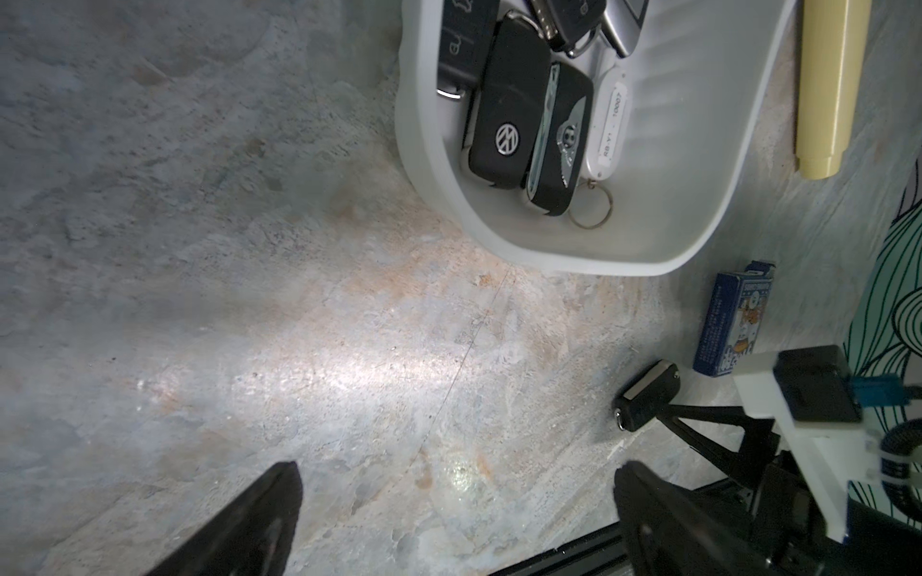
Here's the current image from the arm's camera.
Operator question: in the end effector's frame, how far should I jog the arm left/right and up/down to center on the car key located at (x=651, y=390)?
15.8 cm right; 9.6 cm down
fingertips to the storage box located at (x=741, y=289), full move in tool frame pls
24.6 cm right; 3.5 cm down; 18.6 cm forward
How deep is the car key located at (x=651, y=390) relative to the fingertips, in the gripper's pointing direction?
13.6 cm
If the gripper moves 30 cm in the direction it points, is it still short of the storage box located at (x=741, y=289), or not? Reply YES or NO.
NO
